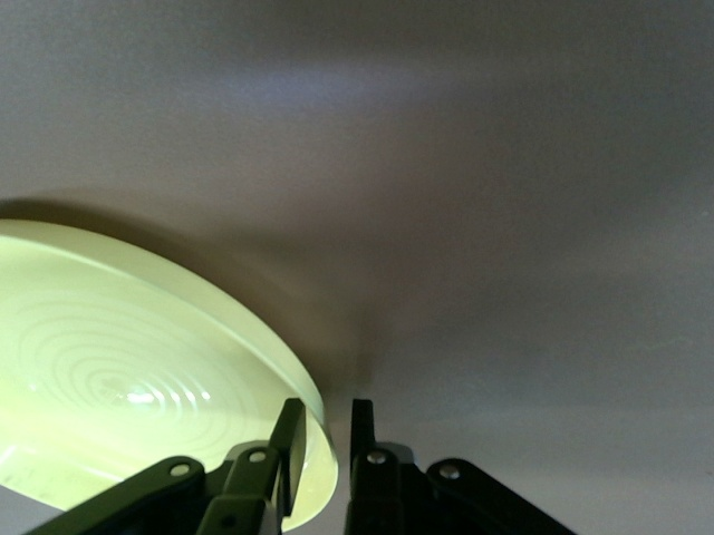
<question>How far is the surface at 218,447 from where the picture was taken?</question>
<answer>The surface at 218,447 lies at roughly 19cm from the camera.</answer>
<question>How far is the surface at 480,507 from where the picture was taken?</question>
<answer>The surface at 480,507 lies at roughly 10cm from the camera.</answer>
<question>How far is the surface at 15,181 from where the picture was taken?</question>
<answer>The surface at 15,181 lies at roughly 12cm from the camera.</answer>
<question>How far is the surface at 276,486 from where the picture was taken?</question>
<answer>The surface at 276,486 lies at roughly 11cm from the camera.</answer>
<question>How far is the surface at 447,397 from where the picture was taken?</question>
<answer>The surface at 447,397 lies at roughly 16cm from the camera.</answer>
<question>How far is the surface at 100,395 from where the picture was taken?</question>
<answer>The surface at 100,395 lies at roughly 18cm from the camera.</answer>
